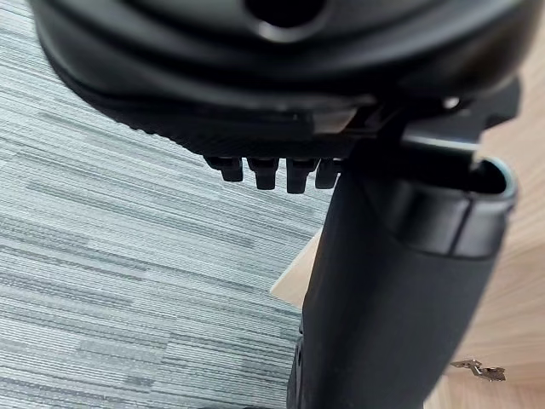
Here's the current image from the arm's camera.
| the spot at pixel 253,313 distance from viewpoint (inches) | 22.9 |
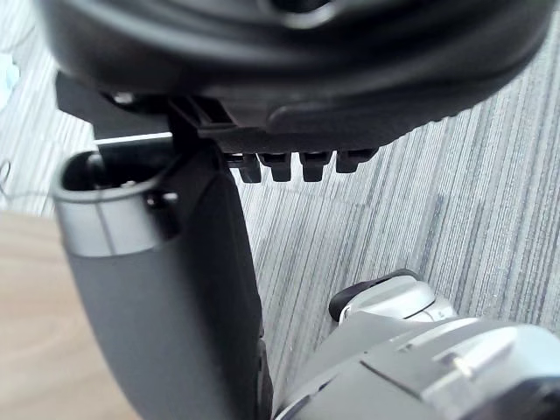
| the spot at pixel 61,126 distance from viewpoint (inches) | 42.6 |
